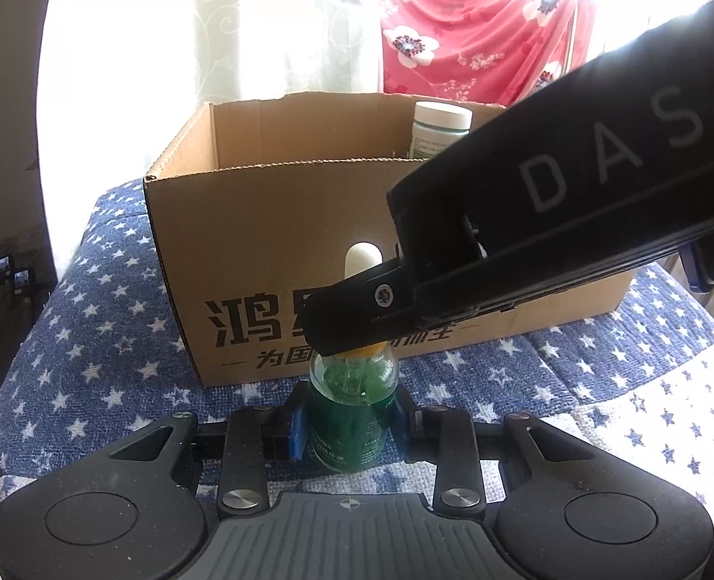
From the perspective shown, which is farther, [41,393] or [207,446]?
[41,393]

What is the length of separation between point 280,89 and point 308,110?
63.5 cm

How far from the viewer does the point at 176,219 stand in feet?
0.387

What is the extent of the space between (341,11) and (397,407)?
1.035m

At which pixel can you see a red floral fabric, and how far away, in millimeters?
[473, 38], 1050 millimeters

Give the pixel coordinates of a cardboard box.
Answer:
(261, 235)

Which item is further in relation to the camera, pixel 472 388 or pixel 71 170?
pixel 71 170

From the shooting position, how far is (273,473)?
0.141 m

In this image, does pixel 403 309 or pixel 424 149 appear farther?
pixel 424 149

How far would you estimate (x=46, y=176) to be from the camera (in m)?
0.221

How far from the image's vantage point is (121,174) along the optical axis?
0.432 m

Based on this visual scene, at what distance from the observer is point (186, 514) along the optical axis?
0.051 meters

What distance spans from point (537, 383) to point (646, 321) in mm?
151

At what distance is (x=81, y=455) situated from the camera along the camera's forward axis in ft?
0.415

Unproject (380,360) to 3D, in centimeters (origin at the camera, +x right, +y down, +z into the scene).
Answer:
(0.7, 2.1, 11.2)

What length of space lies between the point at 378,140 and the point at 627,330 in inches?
10.56

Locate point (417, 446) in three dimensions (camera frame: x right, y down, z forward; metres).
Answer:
(0.017, 0.043, 0.095)

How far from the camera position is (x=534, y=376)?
0.623 feet

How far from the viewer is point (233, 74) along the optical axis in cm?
66.9

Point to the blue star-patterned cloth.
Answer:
[103,325]

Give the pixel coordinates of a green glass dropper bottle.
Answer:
(350, 404)
